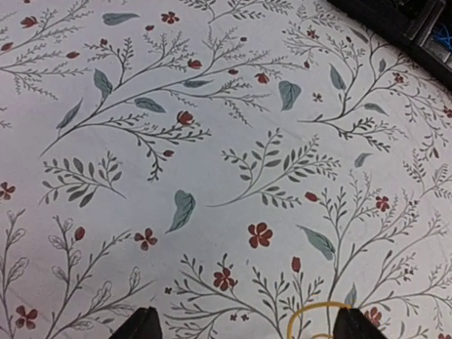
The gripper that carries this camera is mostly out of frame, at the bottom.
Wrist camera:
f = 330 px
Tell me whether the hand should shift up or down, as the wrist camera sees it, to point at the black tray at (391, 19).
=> Up
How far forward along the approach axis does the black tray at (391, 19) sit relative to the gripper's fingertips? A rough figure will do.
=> Around 30 cm
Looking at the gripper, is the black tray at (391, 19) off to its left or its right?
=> Right
